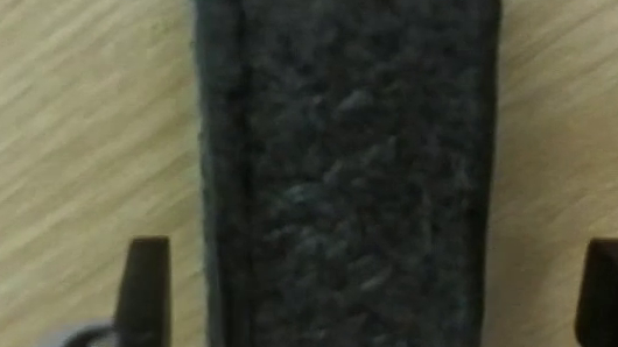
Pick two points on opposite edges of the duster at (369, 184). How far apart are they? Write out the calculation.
Actual size ≈ 5.0 cm
Edges: (202, 194), (491, 177)
Size in the image = √((491 − 202)² + (194 − 177)²) = 289 px
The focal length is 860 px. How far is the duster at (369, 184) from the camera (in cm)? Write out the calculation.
Distance = focal length × actual size / size in the image = 860 × 5.0 / 289 = 14.9 cm
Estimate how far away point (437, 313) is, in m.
0.152
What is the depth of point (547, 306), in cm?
18.0
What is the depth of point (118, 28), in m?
0.156
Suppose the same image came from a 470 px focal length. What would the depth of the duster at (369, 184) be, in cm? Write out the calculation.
Distance = focal length × actual size / size in the image = 470 × 5.0 / 289 = 8.1 cm
